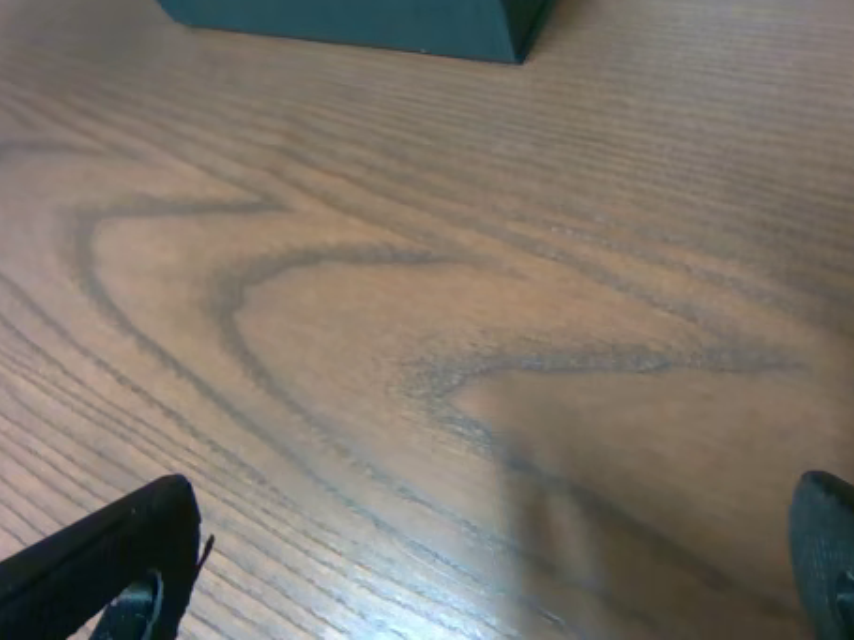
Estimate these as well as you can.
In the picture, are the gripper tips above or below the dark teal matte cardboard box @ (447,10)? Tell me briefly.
The gripper tips appear below the dark teal matte cardboard box @ (447,10) in the picture.
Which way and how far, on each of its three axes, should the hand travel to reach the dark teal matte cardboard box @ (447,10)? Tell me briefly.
17 mm to the left, 76 mm up and 194 mm forward in the gripper frame.
